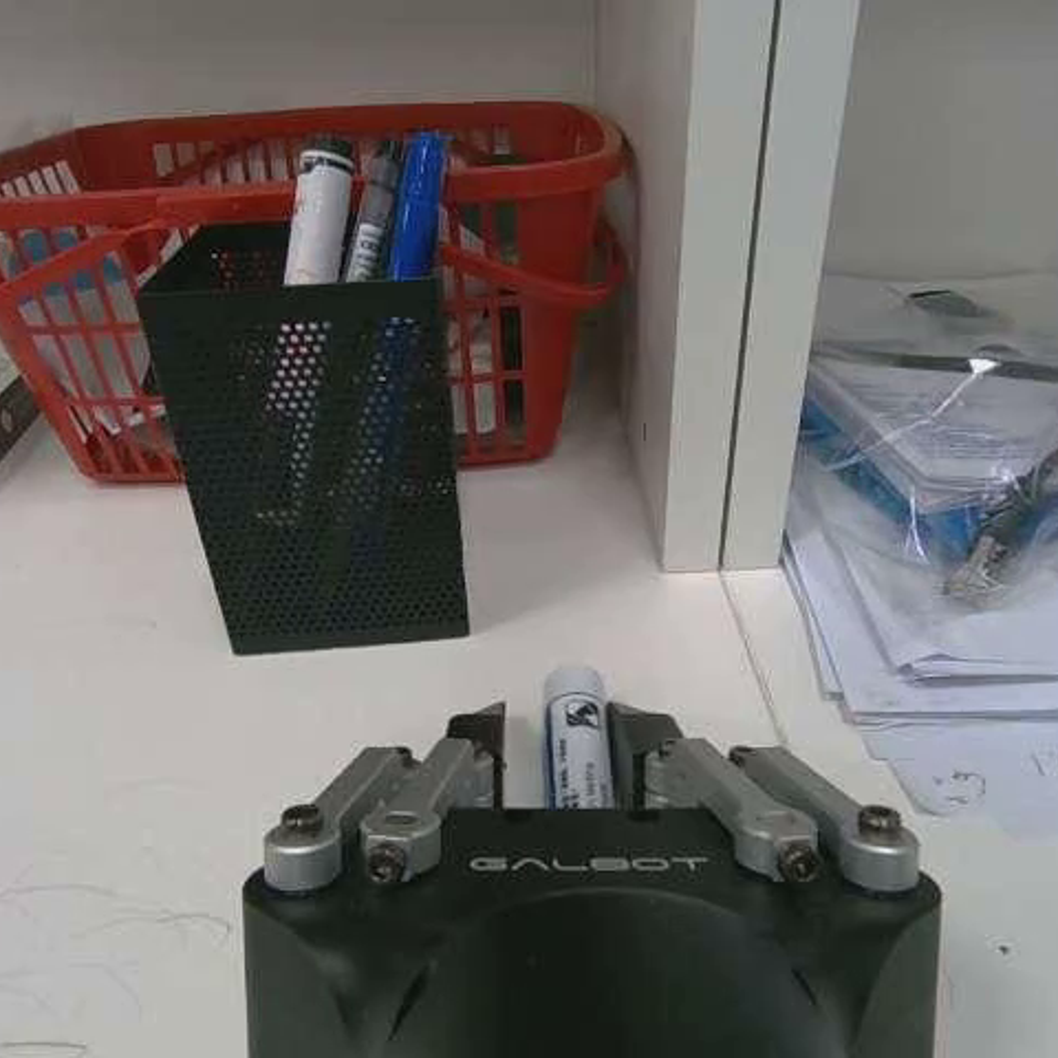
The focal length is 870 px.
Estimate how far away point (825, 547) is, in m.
0.275
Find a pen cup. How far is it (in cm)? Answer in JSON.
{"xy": [303, 391], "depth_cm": 21.7}
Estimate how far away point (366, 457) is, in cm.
22.8
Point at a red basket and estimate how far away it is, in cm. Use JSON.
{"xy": [54, 225], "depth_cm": 26.7}
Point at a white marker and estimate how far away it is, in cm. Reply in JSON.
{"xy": [578, 739], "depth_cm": 20.0}
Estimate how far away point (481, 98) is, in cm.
41.8
